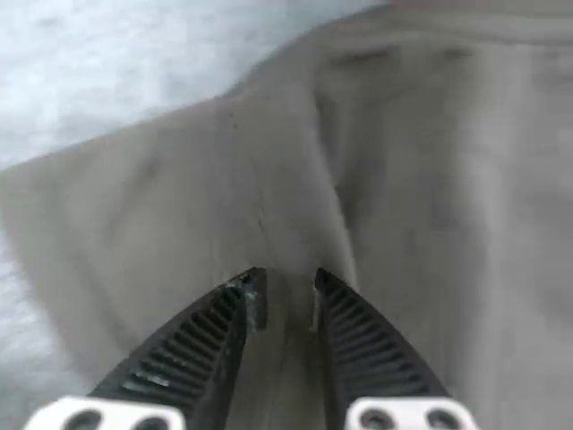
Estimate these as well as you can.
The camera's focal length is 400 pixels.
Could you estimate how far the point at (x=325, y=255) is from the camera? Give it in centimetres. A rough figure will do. around 14 cm
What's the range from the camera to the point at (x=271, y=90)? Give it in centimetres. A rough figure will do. around 13 cm
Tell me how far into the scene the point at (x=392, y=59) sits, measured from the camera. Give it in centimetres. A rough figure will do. around 13 cm
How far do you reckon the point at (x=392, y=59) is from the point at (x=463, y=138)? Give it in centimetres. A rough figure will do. around 4 cm
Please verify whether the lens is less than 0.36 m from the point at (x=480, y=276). yes
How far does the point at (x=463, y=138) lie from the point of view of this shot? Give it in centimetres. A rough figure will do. around 14 cm
